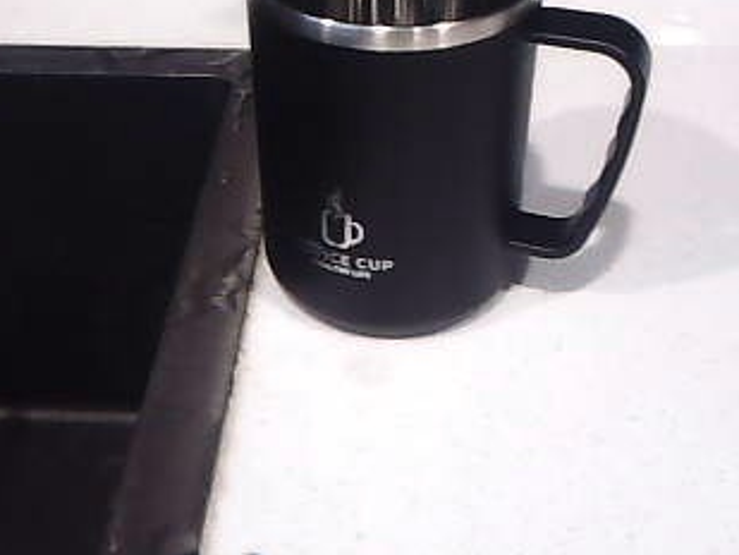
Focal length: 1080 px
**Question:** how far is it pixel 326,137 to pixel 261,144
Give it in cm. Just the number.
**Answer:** 3.8

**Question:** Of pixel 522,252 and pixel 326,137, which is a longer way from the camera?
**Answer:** pixel 522,252

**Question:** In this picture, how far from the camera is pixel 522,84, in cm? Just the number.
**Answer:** 30.0

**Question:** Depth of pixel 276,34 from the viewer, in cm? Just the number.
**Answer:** 28.4

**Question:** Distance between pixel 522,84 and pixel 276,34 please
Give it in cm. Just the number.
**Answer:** 7.0

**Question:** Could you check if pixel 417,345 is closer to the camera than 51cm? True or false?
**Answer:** True

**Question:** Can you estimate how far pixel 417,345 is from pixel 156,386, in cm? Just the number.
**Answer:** 8.0

